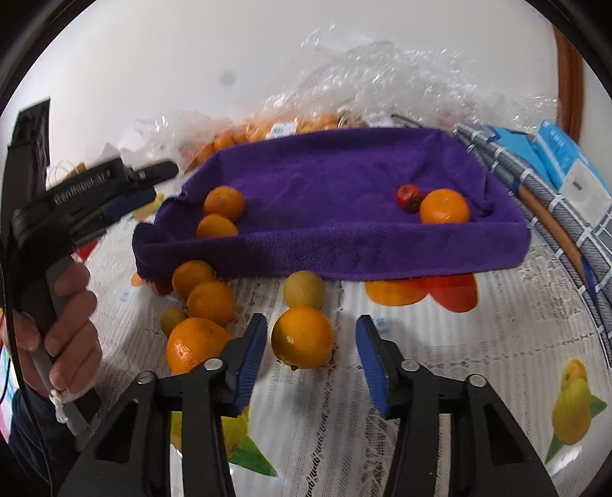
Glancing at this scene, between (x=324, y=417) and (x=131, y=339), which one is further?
(x=131, y=339)

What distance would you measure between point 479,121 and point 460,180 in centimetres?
20.7

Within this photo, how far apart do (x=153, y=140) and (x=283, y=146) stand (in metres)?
0.209

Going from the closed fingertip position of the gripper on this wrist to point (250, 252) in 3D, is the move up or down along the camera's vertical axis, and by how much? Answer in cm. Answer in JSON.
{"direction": "up", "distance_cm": 4.1}

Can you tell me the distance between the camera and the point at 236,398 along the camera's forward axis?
6.5 centimetres

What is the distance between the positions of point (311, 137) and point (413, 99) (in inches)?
8.15

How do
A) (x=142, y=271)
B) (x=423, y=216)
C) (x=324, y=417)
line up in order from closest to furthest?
(x=324, y=417)
(x=423, y=216)
(x=142, y=271)

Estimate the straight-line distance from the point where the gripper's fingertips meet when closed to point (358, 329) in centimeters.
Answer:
3.1

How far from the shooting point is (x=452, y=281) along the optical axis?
0.143m

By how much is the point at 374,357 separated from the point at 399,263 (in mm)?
80

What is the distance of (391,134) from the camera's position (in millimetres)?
265

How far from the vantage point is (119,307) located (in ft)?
0.596

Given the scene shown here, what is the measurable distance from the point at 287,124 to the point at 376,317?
1.133 feet

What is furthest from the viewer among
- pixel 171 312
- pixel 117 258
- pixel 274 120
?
pixel 274 120

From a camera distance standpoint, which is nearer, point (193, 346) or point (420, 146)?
point (193, 346)

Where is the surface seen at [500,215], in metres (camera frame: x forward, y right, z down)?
(0.149, 0.162, -0.038)

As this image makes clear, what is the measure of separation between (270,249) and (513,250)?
0.178 m

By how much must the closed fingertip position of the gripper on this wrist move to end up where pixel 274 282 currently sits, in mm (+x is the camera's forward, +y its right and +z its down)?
(43, -28, -20)

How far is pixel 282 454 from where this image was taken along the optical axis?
0.298ft

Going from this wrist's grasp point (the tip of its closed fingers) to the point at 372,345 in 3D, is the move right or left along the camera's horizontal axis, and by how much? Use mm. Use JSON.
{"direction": "right", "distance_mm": 24}

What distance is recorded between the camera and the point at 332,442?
0.306ft

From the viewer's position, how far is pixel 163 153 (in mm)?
280

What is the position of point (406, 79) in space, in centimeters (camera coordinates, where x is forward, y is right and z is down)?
(29.6, 16.7, -31.5)

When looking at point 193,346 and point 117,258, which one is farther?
point 117,258

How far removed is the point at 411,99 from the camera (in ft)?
0.997

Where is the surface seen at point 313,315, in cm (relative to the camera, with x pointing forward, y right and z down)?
(11.9, 0.2, 2.9)

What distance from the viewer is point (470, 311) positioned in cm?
12.6
